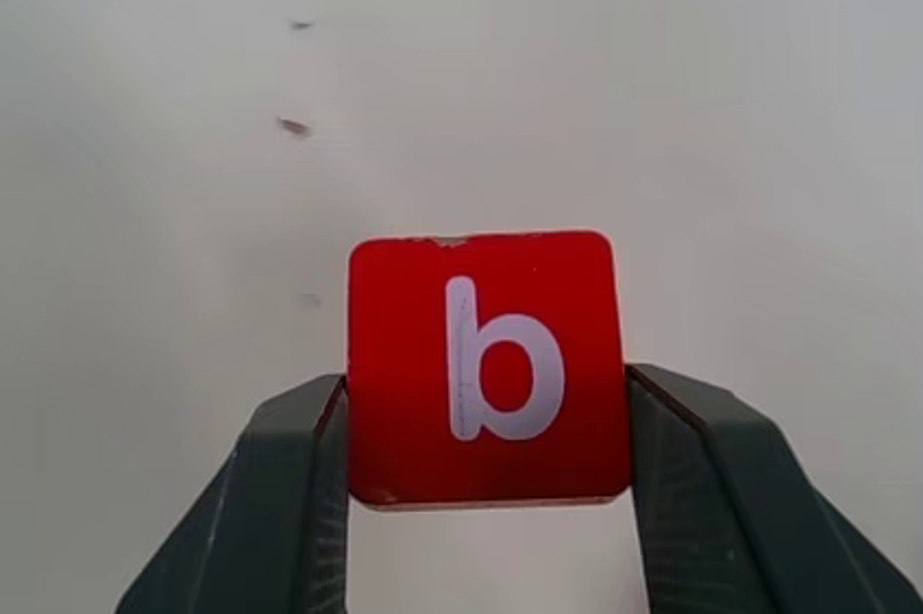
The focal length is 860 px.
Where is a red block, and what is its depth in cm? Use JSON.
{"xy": [486, 362], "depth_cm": 9.8}
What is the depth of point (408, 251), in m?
0.10
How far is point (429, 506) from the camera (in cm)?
9.6
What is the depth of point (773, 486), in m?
0.07
